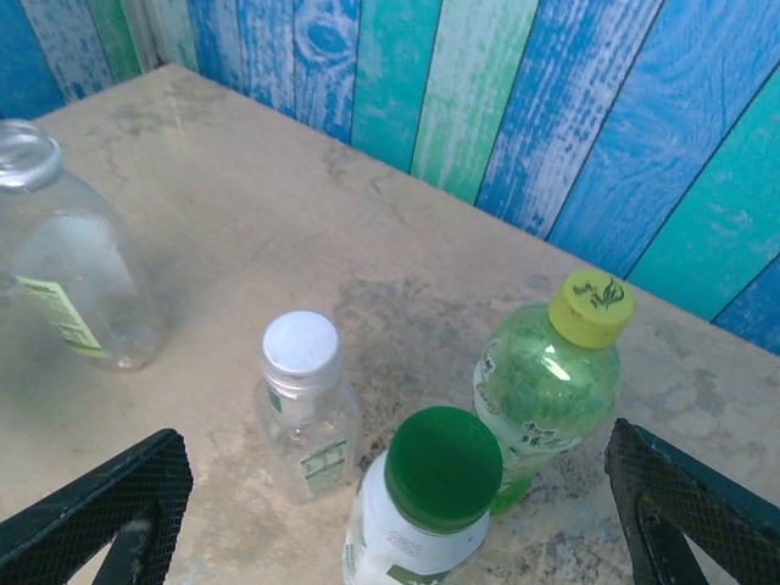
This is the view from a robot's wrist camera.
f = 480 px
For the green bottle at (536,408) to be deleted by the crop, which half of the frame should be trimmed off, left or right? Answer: Right.
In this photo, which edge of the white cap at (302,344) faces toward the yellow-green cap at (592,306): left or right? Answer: Right.
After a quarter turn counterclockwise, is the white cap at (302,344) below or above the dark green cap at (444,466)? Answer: Below.
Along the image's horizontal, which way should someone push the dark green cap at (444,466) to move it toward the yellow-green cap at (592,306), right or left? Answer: Right.
